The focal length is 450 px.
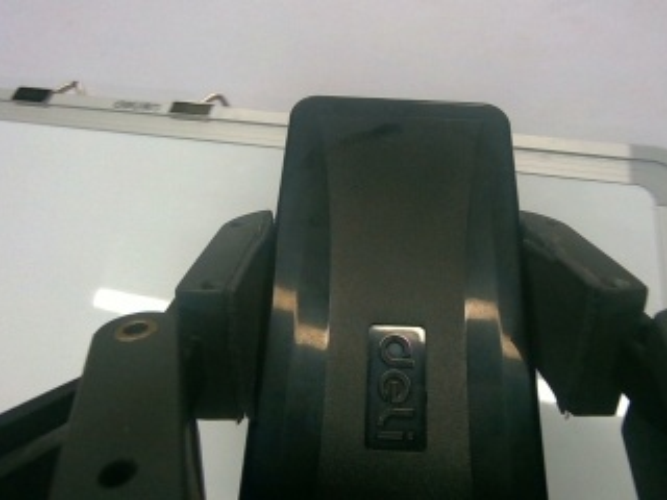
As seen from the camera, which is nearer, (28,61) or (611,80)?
(611,80)

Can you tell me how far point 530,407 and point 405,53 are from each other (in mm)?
188

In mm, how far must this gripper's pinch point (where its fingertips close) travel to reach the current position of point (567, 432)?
74

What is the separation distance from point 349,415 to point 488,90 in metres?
0.174

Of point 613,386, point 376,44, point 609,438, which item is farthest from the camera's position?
point 376,44

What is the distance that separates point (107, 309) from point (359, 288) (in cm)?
12.4

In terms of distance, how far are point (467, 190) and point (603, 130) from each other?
136 millimetres

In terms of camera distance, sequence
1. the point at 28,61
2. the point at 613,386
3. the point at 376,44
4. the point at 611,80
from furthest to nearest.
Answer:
the point at 28,61 → the point at 376,44 → the point at 611,80 → the point at 613,386

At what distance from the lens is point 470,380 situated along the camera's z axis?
0.072m

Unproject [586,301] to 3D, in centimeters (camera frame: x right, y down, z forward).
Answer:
(3.9, 0.8, 6.7)

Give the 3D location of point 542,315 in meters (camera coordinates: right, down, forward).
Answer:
(0.037, 0.012, 0.079)

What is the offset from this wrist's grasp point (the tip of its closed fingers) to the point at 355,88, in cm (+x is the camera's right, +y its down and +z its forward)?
(-0.5, -8.1, 9.7)

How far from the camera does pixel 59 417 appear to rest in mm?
66

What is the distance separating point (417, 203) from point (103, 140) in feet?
0.558

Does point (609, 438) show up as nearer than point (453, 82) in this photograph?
Yes

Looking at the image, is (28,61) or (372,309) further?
(28,61)

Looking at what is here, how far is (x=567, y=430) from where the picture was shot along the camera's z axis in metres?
0.129

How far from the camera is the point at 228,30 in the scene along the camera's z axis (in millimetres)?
238

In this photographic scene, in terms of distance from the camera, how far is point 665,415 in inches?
2.28

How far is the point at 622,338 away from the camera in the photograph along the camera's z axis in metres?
0.067

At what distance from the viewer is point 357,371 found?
73 millimetres

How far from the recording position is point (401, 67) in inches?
8.30

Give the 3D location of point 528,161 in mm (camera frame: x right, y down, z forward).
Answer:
(75, -34, 170)

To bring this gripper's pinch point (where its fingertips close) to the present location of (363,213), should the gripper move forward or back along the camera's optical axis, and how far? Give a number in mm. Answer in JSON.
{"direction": "back", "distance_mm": 27}

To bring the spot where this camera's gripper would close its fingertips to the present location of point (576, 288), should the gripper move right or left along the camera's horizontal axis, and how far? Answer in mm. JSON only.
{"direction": "right", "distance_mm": 23}

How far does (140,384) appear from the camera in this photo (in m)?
0.057

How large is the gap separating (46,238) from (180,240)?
5.5 centimetres
